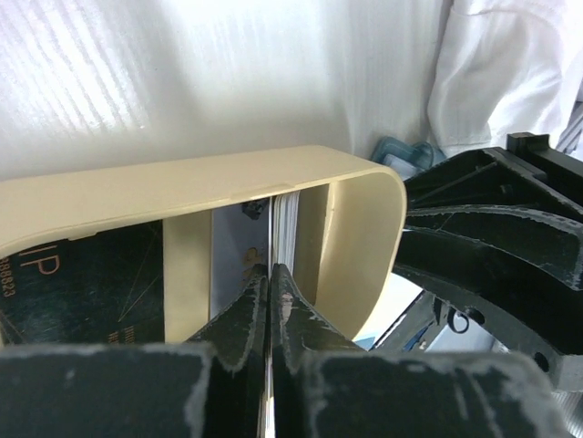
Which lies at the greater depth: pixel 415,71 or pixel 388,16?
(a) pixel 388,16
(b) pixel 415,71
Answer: (b)
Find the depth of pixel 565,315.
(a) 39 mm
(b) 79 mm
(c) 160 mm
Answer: (c)
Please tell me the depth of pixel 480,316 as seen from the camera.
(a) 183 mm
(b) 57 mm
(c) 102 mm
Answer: (a)
